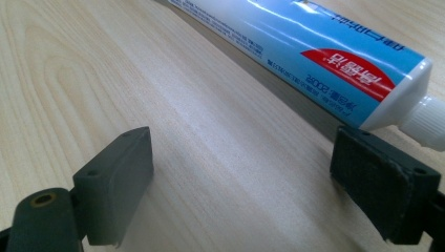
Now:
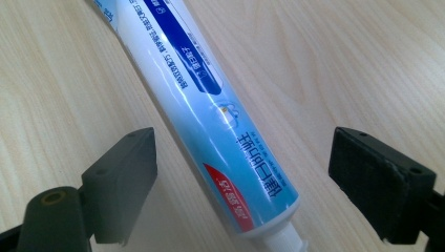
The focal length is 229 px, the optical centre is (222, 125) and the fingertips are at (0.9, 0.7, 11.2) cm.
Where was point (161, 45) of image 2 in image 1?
out of view
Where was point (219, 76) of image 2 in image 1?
out of view
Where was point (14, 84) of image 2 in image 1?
[78, 55]
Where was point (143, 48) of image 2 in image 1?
out of view
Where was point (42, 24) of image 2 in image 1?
[101, 11]
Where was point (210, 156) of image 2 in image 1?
[307, 41]
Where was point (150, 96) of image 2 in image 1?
[214, 42]
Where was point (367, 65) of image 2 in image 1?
out of view
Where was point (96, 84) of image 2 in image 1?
[157, 43]
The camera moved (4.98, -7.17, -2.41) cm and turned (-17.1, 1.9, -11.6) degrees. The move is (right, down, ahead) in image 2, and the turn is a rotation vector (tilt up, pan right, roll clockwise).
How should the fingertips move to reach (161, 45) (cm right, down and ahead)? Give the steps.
Match in image 1: out of view, so can't triangulate
Depth ≈ 12.3 cm
Right of the camera = (x - centre x) · depth / focal length = (161 - 222) · 12.3 / 229 = -3.3 cm
Down from the camera = (y - centre y) · depth / focal length = (45 - 125) · 12.3 / 229 = -4.3 cm
Offset = (right, down, depth) - fingertips = (-3.3, -4.3, 12.3) - (0.9, 0.7, 11.2) = (-4.2, -5.0, 1.1) cm
Is that point where the fingertips would close? no
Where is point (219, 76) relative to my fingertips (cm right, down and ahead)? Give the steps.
Match in image 1: out of view, so can't triangulate
Depth ≈ 12.2 cm
Right of the camera = (x - centre x) · depth / focal length = (219 - 222) · 12.2 / 229 = -0.2 cm
Down from the camera = (y - centre y) · depth / focal length = (76 - 125) · 12.2 / 229 = -2.6 cm
Offset = (right, down, depth) - fingertips = (-0.2, -2.6, 12.2) - (0.9, 0.7, 11.2) = (-1.1, -3.3, 1.0) cm
Is that point where the fingertips would close? no
